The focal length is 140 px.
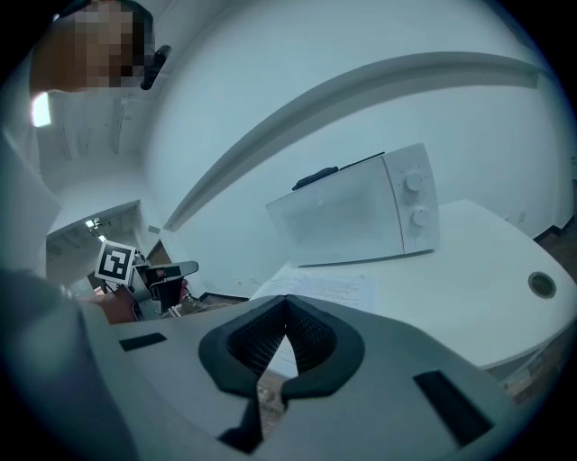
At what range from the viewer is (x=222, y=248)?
1471 millimetres

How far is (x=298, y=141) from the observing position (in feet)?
2.54

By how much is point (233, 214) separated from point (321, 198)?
3.446ft

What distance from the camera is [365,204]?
287mm

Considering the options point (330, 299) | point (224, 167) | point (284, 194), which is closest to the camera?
point (330, 299)

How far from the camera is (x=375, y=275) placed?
0.28 m

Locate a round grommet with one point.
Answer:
(540, 284)

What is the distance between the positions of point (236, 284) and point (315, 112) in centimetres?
189.7

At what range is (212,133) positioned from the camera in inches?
32.49

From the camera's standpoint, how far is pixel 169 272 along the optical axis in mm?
196

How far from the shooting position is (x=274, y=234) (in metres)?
1.09

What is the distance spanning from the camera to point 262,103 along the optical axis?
2.036ft

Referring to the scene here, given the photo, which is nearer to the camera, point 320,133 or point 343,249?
point 343,249

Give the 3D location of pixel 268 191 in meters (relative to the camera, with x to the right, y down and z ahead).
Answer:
(-0.146, -0.265, 0.984)

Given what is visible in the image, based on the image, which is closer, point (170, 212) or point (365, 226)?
point (365, 226)

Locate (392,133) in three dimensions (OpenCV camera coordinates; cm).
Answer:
(57.1, -51.0, 54.6)

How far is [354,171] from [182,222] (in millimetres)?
2254

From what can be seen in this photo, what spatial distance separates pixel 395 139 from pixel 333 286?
0.82 meters
